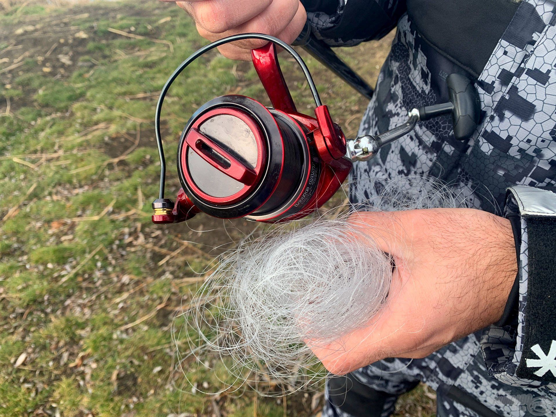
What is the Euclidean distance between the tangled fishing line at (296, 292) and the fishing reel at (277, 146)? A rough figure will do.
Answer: The vector from the tangled fishing line at (296, 292) to the fishing reel at (277, 146) has a length of 9 cm.
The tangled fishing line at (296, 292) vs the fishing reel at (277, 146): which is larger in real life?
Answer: The bigger of the two, the fishing reel at (277, 146) or the tangled fishing line at (296, 292), is the tangled fishing line.
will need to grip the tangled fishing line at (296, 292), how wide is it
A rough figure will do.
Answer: The width across the tangled fishing line at (296, 292) works out to 10 cm.
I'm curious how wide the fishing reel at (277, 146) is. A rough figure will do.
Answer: Side to side, the width of the fishing reel at (277, 146) is about 10 cm.
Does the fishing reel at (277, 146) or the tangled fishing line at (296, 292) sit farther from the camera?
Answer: Ranking the fishing reel at (277, 146) and the tangled fishing line at (296, 292) by depth, the farther comes out as the tangled fishing line.
